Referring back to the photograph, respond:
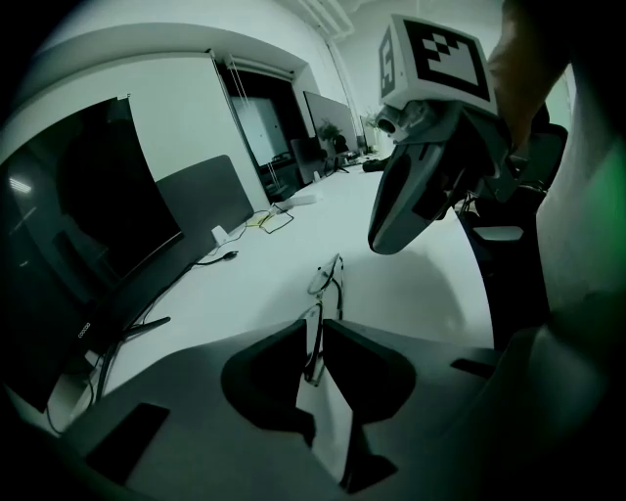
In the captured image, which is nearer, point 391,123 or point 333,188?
point 391,123

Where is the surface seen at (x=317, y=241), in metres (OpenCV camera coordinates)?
(0.007, -0.017, 0.287)

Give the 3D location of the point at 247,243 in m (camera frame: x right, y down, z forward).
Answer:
(-0.179, -0.018, 0.381)

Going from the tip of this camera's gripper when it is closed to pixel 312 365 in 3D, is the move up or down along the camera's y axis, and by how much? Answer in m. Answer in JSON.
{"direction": "down", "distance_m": 0.062}

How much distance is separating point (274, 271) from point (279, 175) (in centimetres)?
104.6

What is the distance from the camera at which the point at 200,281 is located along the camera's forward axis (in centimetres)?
29.4

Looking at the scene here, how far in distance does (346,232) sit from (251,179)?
716 mm

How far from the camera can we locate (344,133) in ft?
2.953

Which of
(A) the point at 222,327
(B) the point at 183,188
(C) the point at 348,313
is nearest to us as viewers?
(C) the point at 348,313

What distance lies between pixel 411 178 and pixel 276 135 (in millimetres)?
1494

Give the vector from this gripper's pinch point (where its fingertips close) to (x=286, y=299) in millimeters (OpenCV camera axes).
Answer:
(-46, 15, 83)

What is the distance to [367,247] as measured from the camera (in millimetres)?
230

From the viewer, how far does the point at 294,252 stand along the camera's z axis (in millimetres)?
276

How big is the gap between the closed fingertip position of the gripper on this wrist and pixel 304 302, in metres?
0.075

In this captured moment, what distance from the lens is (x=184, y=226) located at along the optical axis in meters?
0.330

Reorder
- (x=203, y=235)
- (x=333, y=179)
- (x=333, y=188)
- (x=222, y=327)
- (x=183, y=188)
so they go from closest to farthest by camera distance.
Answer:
(x=222, y=327) → (x=183, y=188) → (x=203, y=235) → (x=333, y=188) → (x=333, y=179)

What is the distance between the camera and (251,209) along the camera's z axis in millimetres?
523

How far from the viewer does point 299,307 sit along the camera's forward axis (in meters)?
0.176

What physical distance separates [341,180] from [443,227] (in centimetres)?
55.6

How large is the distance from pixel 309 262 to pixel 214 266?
0.843 feet

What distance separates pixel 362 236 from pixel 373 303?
137mm

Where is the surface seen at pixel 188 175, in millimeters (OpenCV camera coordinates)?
(-352, -208, 314)

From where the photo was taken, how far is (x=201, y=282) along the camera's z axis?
289 millimetres

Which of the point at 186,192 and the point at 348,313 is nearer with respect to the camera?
the point at 348,313

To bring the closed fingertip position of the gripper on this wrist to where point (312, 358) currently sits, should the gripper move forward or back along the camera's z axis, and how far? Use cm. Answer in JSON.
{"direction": "forward", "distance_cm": 2.3}

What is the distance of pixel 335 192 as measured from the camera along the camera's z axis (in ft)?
1.739

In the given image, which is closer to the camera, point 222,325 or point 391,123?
point 391,123
